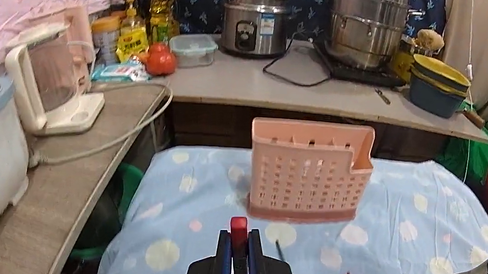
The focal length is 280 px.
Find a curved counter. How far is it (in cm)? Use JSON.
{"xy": [59, 198], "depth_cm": 36.6}
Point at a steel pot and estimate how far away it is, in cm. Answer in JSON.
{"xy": [367, 24], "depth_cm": 69.5}
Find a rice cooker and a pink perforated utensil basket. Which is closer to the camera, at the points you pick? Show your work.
Rice cooker: at (255, 20), depth: about 81.9 cm
Pink perforated utensil basket: at (309, 177), depth: about 38.4 cm
Comparison: 38.4 < 81.9
Closer to the camera: pink perforated utensil basket
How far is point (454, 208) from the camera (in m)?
0.434
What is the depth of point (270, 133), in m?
0.409
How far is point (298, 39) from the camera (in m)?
1.126
